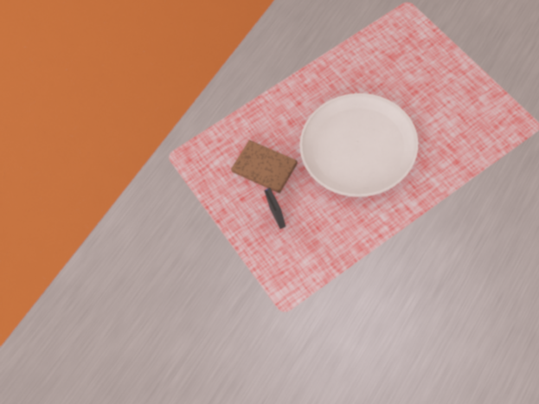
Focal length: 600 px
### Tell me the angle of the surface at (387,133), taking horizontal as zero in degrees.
0

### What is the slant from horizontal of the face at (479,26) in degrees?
0

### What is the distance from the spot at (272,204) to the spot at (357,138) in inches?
5.8

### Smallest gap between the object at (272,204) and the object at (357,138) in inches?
2.1

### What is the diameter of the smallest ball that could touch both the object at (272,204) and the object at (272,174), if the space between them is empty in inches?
0.6

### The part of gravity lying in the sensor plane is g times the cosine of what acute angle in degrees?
64

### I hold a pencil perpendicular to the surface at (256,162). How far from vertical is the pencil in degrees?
0

